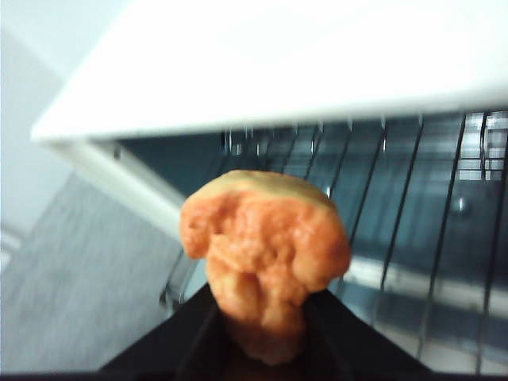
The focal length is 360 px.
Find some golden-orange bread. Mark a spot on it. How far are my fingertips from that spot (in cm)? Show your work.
Where the fingertips would meet: at (263, 275), depth ≈ 12.3 cm
Golden-orange bread: at (267, 230), depth ≈ 8.6 cm
Ahead = object depth − fingertip depth = 8.6 − 12.3 = -3.7 cm
Right of the fingertips ≈ 0.1 cm
Down from the fingertips ≈ -2.0 cm
Total distance = √(ahead² + right² + down²) = √((-3.7)² + 0.1² + (-2.0)²) = 4.2 cm
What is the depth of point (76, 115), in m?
0.203
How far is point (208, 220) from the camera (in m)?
0.088
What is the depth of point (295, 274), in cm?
8.7
